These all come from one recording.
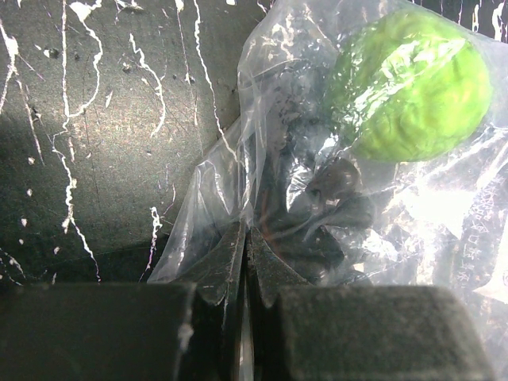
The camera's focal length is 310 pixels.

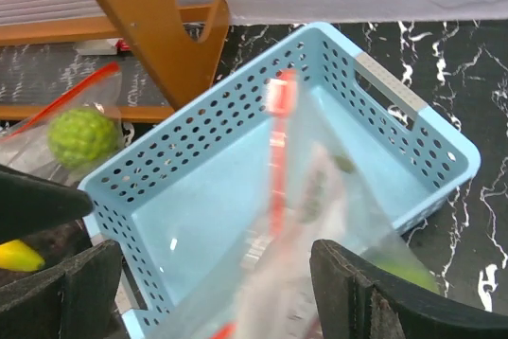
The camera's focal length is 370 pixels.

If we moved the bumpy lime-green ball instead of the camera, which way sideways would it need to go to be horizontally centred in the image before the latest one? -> Left.
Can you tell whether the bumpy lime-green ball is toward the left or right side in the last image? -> Left.
